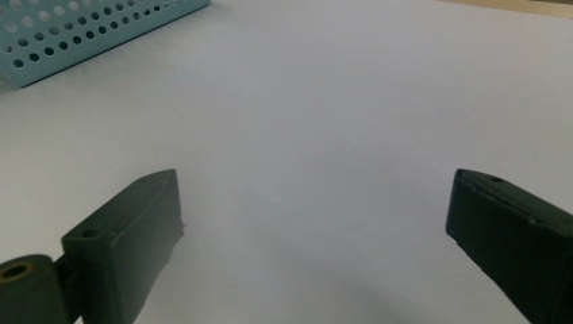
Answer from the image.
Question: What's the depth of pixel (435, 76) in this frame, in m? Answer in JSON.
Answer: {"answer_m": 0.247}

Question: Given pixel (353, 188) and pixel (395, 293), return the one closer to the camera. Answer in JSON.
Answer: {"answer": "pixel (395, 293)"}

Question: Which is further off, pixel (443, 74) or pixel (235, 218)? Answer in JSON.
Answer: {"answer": "pixel (443, 74)"}

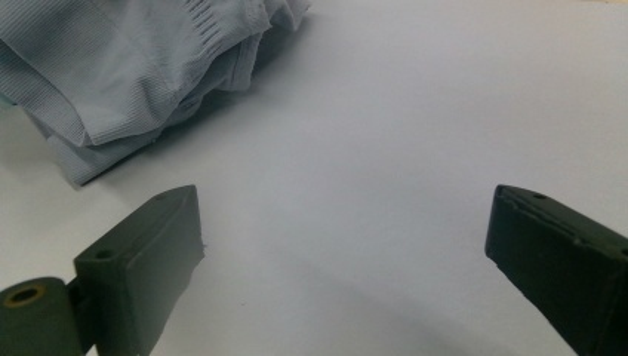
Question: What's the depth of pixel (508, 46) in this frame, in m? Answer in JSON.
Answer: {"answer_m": 0.264}

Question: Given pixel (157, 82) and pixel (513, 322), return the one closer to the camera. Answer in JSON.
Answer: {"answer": "pixel (513, 322)"}

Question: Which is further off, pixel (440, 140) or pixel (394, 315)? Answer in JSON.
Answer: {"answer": "pixel (440, 140)"}

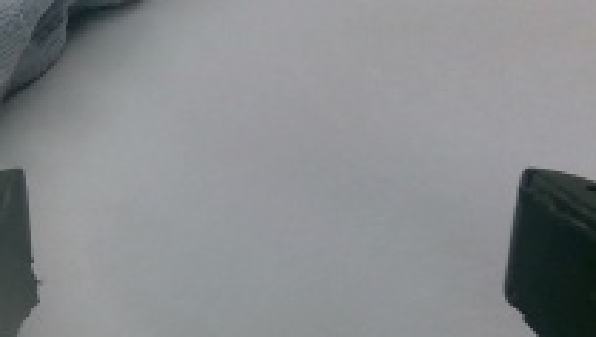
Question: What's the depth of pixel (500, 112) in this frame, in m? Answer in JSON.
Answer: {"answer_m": 0.190}

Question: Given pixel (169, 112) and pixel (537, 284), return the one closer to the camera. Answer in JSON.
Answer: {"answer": "pixel (537, 284)"}

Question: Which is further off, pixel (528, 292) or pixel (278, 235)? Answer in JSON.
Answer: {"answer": "pixel (278, 235)"}

